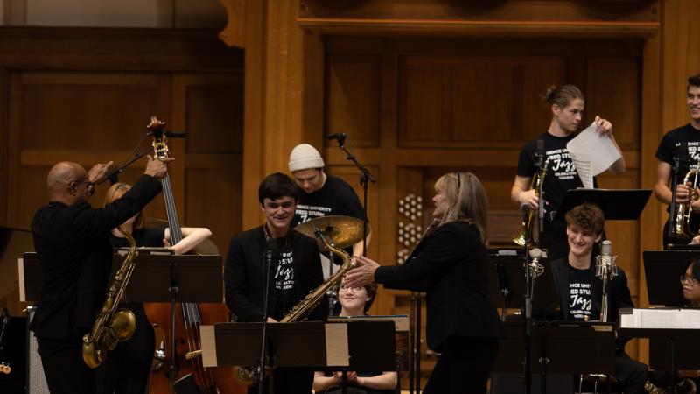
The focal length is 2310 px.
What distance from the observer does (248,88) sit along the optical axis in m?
21.1

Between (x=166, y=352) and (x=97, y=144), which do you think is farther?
(x=97, y=144)

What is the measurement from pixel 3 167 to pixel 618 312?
31.1ft

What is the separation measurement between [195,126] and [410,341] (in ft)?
17.7

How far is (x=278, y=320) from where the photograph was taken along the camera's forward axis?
1383cm

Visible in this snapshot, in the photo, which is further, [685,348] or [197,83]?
[197,83]

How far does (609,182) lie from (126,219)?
912 cm

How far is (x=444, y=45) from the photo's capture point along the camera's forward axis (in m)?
22.3

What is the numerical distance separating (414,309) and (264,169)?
1.88m

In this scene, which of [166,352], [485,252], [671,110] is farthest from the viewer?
[671,110]

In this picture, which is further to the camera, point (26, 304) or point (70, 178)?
point (26, 304)

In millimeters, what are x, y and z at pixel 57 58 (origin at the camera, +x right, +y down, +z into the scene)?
(-2968, -1406, 23437)

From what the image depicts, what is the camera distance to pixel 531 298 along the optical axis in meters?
14.1

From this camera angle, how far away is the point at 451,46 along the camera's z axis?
22.3m

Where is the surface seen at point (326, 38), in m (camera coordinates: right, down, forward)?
(-0.22, -1.50, 22.02)

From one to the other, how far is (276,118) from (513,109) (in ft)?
8.85

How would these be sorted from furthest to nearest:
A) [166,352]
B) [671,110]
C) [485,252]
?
[671,110] > [166,352] > [485,252]

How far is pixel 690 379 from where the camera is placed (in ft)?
52.0

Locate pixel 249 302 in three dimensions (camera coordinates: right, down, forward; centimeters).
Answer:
(-58, 61, 1345)

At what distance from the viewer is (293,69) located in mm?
20891

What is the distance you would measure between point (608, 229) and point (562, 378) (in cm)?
632

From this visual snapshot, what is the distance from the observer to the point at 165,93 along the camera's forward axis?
23672mm

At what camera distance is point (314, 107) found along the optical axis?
21.6 metres
